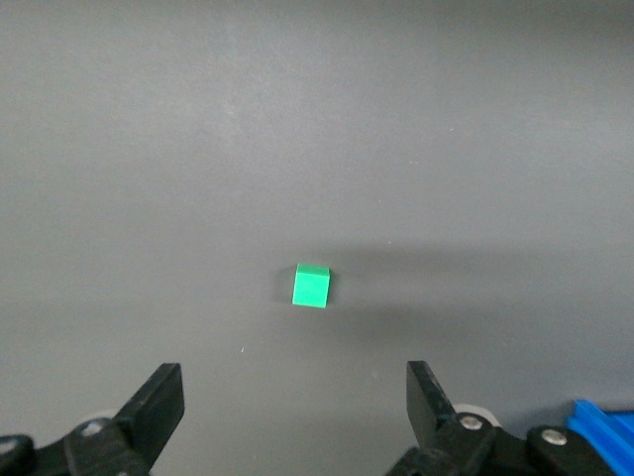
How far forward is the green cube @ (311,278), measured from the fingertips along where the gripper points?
23.3 cm.
